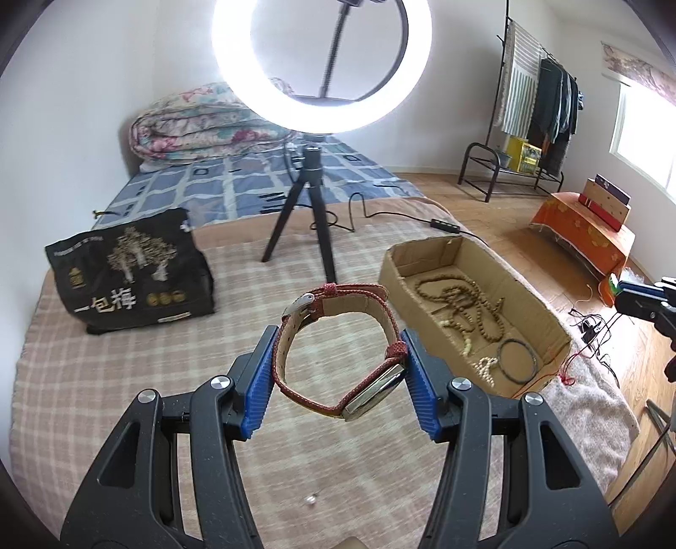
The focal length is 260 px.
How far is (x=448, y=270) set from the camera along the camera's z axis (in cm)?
41.7

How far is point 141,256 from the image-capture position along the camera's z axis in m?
0.239

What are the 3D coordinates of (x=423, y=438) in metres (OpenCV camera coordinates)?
(0.085, 0.173, 0.209)

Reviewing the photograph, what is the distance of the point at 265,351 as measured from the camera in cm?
9.5

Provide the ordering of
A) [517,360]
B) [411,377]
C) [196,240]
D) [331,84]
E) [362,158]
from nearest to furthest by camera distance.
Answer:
[411,377], [517,360], [196,240], [362,158], [331,84]

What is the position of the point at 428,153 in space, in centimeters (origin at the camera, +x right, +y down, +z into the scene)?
(70.9, -89.9, 184.4)

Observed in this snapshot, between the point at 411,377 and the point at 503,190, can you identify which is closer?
the point at 411,377

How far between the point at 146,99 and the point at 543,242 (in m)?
2.421

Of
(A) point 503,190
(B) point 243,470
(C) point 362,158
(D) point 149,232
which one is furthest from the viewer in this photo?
(A) point 503,190

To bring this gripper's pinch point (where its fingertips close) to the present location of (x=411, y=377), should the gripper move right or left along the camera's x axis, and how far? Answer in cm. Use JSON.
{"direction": "right", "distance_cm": 2.8}

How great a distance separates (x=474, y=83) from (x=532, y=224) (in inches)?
48.91

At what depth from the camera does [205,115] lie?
794 mm

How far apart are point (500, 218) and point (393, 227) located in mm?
1334

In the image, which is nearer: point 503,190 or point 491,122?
point 491,122

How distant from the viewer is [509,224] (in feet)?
4.585

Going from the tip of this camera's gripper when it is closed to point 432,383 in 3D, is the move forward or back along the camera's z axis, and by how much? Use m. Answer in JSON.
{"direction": "back", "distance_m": 0.054}

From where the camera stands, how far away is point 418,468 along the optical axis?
0.604 ft

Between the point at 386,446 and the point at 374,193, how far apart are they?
0.607m

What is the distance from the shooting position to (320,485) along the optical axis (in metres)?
0.170

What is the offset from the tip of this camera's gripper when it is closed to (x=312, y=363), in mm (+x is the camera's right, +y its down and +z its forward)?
(-29, 74, 145)

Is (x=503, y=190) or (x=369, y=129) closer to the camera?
(x=369, y=129)

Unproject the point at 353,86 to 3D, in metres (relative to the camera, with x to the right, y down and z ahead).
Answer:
(0.093, -1.128, 1.354)

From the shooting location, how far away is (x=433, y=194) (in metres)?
1.602

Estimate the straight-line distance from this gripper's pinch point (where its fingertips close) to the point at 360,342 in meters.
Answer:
0.184

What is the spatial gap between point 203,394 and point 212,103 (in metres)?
1.039

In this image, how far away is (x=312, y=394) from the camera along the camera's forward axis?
0.246 m

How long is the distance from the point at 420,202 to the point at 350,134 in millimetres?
1164
